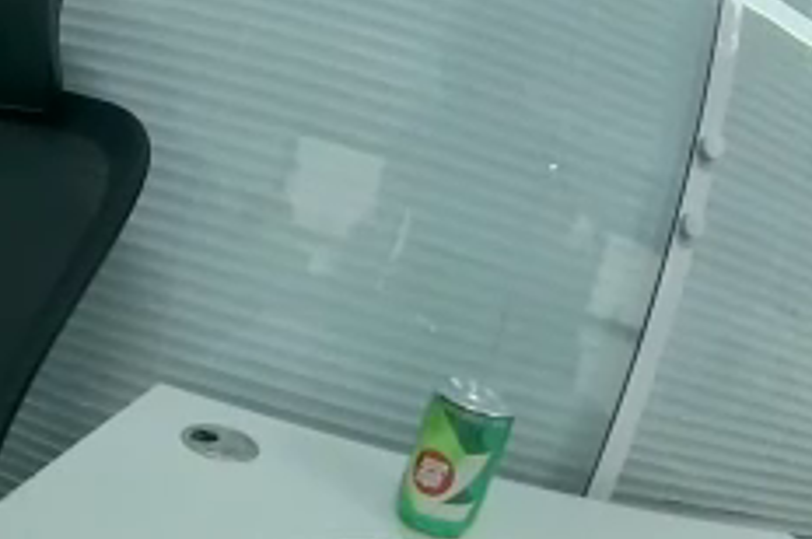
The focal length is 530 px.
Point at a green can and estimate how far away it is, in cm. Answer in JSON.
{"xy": [463, 439], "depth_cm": 36.3}
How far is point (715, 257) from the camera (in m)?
0.577
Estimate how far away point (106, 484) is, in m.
0.314
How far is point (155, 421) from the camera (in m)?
0.431
